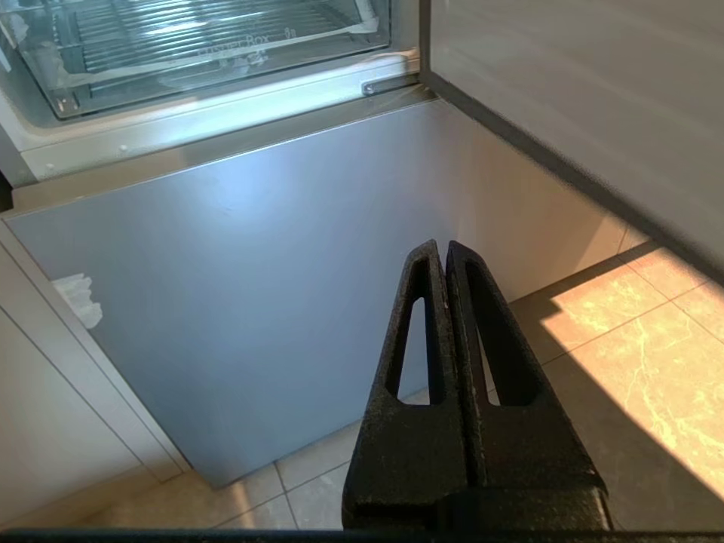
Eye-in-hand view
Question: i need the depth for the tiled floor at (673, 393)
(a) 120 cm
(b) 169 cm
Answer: (a) 120 cm

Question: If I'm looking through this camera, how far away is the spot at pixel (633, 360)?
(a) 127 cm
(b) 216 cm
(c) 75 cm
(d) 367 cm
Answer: (a) 127 cm

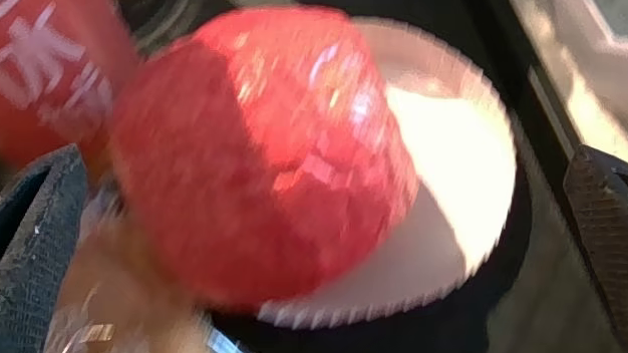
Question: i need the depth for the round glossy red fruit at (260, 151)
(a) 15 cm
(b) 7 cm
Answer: (a) 15 cm

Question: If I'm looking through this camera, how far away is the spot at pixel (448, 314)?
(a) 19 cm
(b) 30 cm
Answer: (a) 19 cm

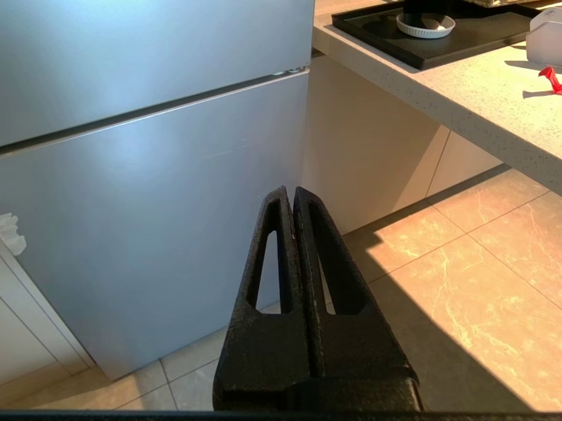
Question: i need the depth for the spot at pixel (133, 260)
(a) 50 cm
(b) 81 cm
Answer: (b) 81 cm

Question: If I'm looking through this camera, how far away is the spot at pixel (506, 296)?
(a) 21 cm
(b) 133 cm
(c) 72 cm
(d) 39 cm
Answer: (b) 133 cm

